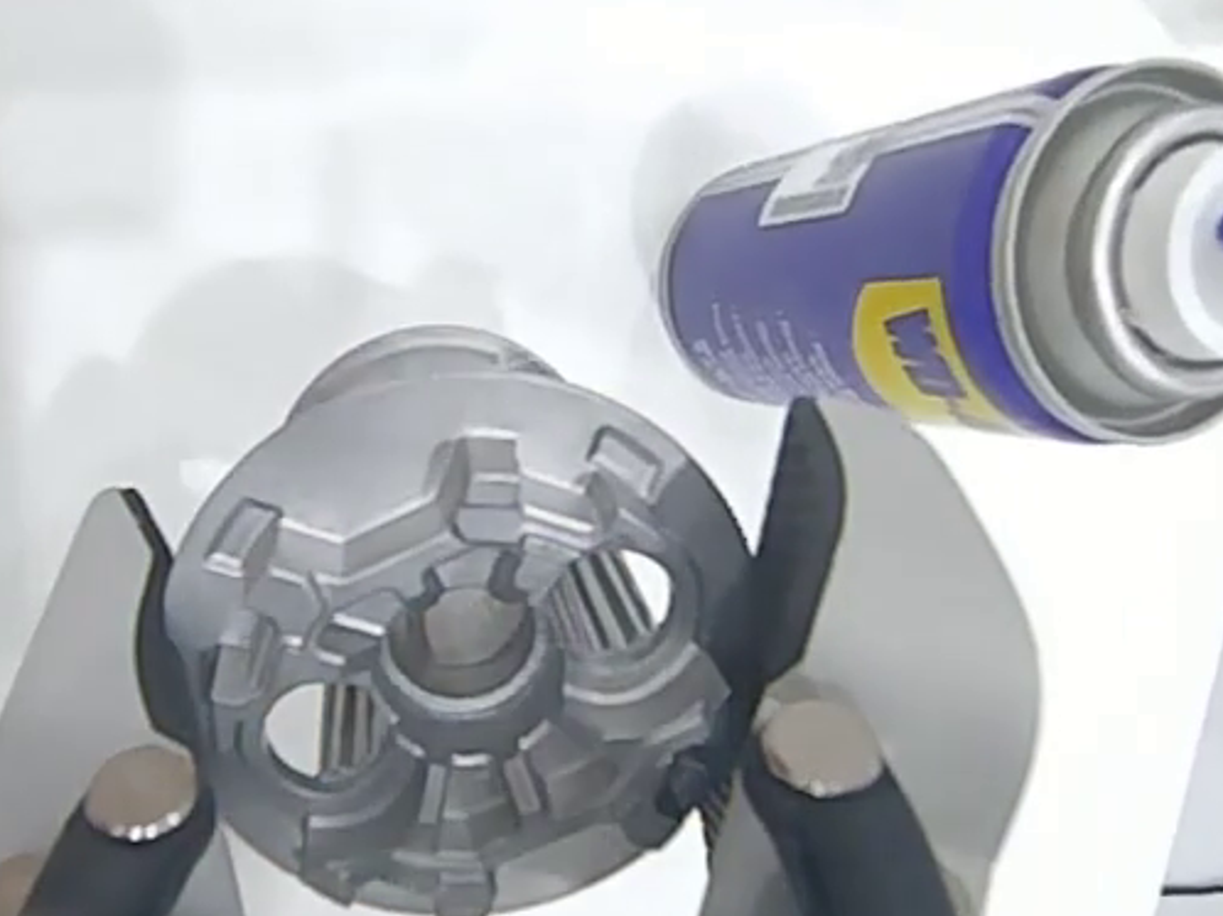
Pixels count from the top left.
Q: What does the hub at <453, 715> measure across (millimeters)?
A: 52 mm
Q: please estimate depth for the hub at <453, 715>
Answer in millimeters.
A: 106 mm
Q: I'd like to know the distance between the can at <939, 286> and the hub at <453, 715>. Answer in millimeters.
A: 78 mm
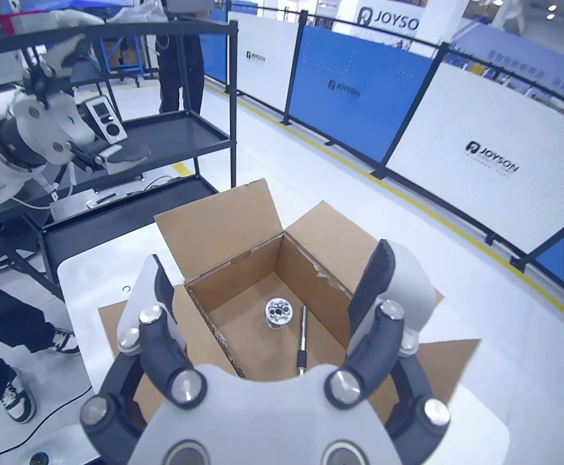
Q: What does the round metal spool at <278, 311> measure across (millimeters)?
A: 58 mm
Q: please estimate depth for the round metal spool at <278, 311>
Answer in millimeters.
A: 442 mm
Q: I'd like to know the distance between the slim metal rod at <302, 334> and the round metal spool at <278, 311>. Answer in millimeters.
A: 78 mm
